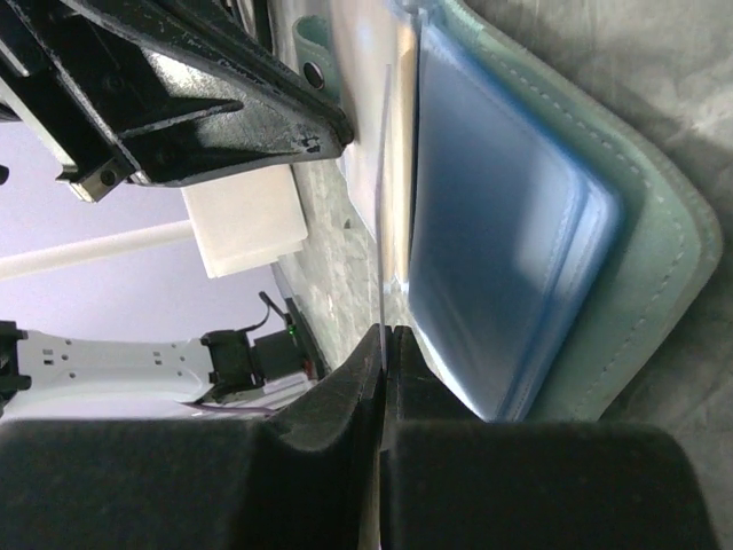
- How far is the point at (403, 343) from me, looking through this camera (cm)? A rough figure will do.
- 12 cm or so.
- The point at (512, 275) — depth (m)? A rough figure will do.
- Close to 0.09 m.
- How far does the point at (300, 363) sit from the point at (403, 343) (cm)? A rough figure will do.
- It comes to 55 cm.
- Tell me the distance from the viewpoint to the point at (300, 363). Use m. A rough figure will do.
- 0.66 m or so.
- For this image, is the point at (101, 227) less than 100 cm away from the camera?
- yes
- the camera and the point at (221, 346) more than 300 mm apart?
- yes
